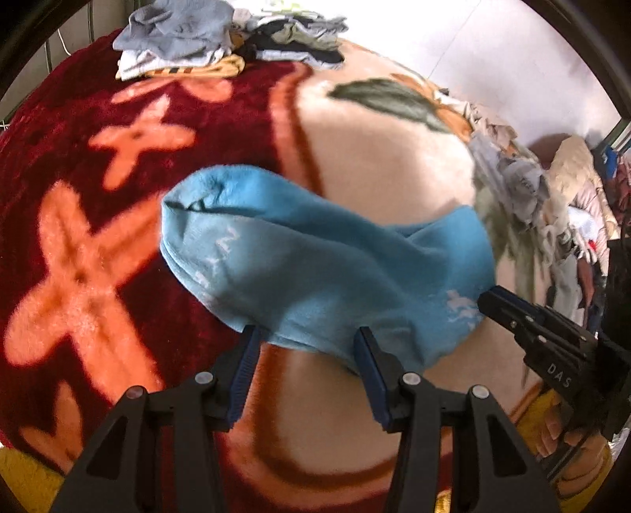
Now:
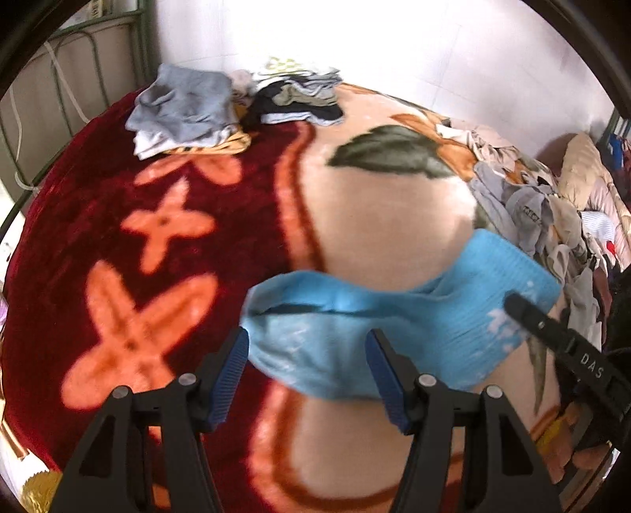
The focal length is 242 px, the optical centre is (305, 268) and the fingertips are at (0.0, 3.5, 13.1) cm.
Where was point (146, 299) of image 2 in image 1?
[105, 219]
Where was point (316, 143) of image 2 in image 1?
[314, 78]
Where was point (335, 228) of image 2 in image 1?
[334, 152]
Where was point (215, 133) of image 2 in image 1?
[209, 53]
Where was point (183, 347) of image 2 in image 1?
[141, 277]
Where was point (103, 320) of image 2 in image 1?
[53, 248]
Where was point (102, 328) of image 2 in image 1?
[50, 259]
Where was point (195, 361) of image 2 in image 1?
[154, 293]
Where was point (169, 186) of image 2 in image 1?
[149, 102]
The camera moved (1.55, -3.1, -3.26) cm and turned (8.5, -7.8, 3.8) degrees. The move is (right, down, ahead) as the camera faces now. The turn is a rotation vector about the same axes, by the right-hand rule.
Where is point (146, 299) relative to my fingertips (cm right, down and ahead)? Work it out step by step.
Same point in image 1: (105, 219)
Lens distortion: too large to triangulate
Depth by eye ≈ 16.7 cm
Right of the camera ≈ -13.1 cm
Down from the camera ≈ 2.6 cm
From the fingertips = (right, down, depth) − fingertips = (-13.1, 2.6, 16.7) − (0.0, 3.5, 13.1) = (-13.1, -0.9, 3.6) cm
Between the fingers? no
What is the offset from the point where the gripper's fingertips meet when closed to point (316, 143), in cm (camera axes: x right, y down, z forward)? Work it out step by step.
Same point in image 1: (314, 78)
Lens distortion: too large to triangulate
Depth by eye ≈ 28.9 cm
Right of the camera ≈ 1.4 cm
Down from the camera ≈ -16.5 cm
From the fingertips = (right, down, depth) − fingertips = (1.4, -16.5, 28.9) − (0.0, 3.5, 13.1) = (1.4, -20.0, 15.8) cm
Between the fingers? no
